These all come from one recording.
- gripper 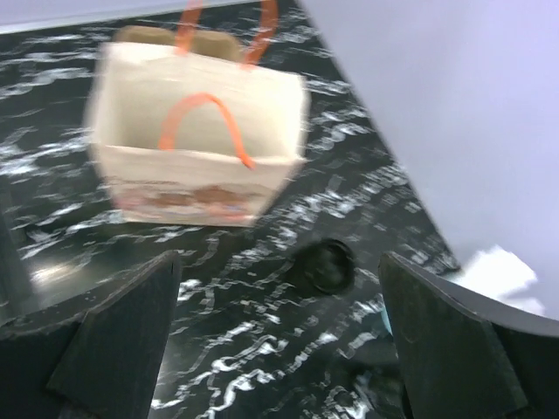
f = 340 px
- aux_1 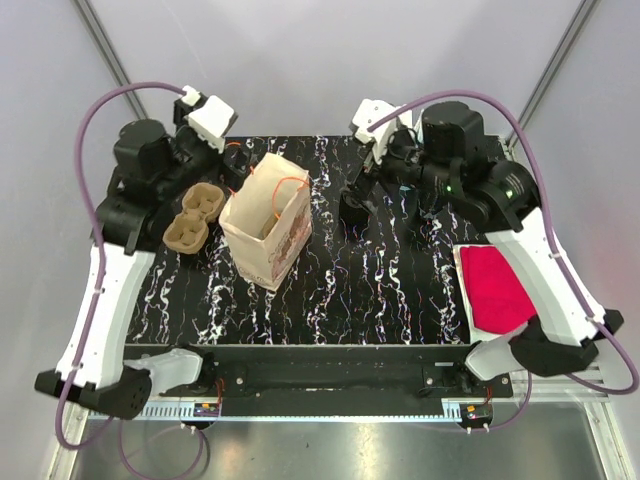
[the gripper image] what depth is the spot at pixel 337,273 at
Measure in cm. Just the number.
55.1
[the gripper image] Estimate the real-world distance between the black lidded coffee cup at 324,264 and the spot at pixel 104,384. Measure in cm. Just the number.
48.2
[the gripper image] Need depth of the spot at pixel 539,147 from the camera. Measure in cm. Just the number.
51.3
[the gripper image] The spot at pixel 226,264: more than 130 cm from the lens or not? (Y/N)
N.
